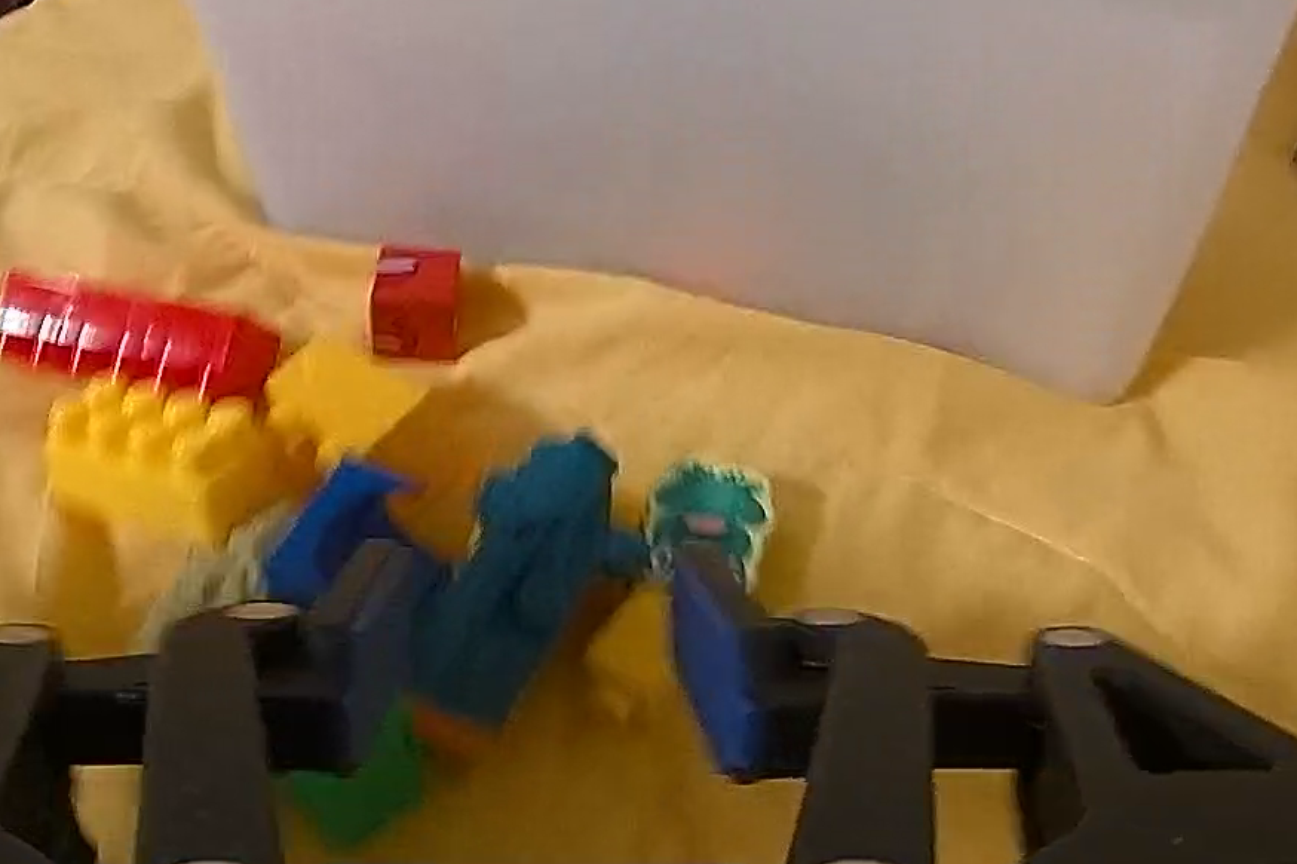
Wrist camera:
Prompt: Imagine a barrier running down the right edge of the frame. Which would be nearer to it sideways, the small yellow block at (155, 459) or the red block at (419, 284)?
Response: The red block

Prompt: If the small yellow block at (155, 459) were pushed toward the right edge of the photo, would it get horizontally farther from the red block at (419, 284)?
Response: No

